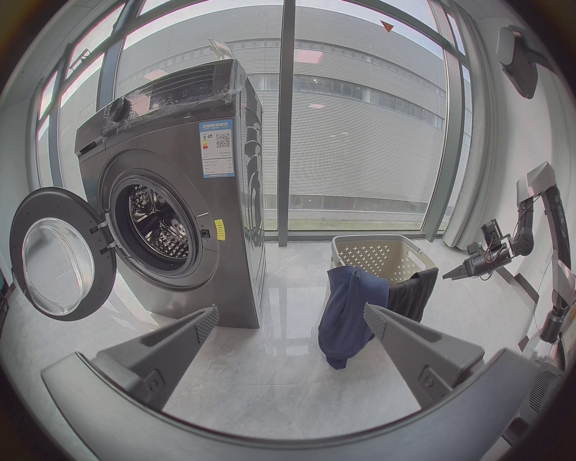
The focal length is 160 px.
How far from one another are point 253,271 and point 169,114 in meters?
0.461

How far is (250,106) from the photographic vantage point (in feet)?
1.074

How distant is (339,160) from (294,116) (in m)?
0.441

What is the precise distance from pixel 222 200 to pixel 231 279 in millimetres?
240

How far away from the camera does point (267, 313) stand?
671mm

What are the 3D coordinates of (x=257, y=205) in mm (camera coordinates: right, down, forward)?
(-103, -86, 534)

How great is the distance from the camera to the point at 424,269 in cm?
48.2

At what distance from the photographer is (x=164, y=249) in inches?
20.20

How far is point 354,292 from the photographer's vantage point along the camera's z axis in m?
0.369

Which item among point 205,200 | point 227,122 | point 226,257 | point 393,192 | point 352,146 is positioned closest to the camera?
point 227,122

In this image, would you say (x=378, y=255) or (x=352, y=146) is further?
(x=352, y=146)

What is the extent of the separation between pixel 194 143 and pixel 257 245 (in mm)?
381

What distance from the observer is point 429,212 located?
1.237m

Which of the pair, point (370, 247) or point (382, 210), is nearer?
point (370, 247)

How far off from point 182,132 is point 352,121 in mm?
1091

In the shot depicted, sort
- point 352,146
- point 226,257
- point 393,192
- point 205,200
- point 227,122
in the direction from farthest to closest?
point 393,192 > point 352,146 > point 226,257 > point 205,200 > point 227,122

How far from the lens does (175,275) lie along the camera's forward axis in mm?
432

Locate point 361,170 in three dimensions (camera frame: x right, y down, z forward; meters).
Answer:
(0.565, -0.455, 1.077)

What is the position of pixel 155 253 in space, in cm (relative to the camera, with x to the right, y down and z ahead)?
(-49.0, 8.7, 47.0)

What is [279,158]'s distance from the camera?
0.869m

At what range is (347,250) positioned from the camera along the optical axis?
0.623 m

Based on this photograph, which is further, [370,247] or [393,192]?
[393,192]

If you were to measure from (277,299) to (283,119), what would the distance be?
0.973m
